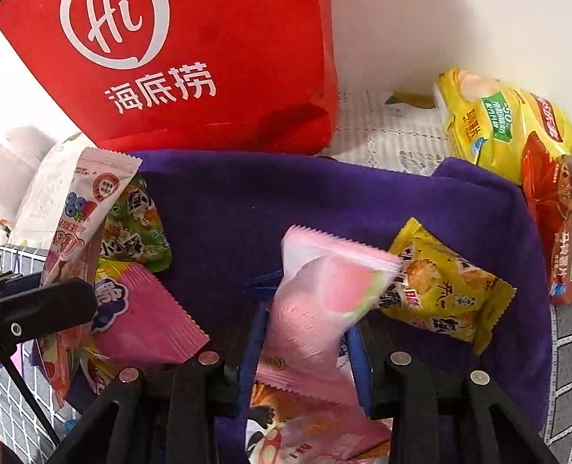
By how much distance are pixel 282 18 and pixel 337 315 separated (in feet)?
0.450

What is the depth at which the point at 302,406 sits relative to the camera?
104 mm

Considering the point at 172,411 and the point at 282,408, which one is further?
the point at 282,408

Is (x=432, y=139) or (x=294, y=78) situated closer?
(x=294, y=78)

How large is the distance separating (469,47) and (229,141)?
9.82 inches

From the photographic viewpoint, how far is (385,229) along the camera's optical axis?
163 millimetres

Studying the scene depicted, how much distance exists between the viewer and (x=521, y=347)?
94 millimetres

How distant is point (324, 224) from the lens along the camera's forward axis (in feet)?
0.572

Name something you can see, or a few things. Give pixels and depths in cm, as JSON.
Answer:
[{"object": "yellow chip bag", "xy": [496, 125], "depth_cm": 14.0}, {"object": "pale pink candy wrapper", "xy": [326, 291], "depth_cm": 10.2}, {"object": "purple cloth bin", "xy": [343, 195], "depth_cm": 16.6}]

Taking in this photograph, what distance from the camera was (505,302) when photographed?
0.257 ft

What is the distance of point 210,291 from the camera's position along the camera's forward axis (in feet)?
0.556

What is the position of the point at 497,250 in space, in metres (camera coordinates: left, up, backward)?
(-0.128, -0.010, -0.127)

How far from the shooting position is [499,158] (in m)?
0.144

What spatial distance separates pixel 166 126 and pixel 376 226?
168 millimetres

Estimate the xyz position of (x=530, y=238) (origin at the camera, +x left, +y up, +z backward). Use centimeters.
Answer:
(-14.3, -0.3, -11.0)

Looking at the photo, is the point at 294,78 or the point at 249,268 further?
the point at 249,268

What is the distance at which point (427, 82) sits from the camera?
8.78 inches

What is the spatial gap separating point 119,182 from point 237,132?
99 millimetres
